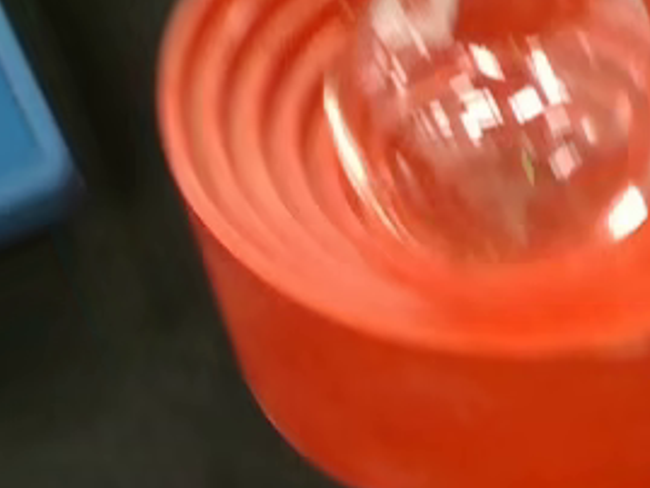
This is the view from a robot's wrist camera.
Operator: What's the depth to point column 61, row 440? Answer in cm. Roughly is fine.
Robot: 23 centimeters.
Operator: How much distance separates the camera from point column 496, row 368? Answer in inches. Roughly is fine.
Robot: Its depth is about 7 inches.
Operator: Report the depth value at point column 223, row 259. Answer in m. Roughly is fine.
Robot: Looks like 0.19 meters.
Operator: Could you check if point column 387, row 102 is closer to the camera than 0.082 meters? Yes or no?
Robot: No
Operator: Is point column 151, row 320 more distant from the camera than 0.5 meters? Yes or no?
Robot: No
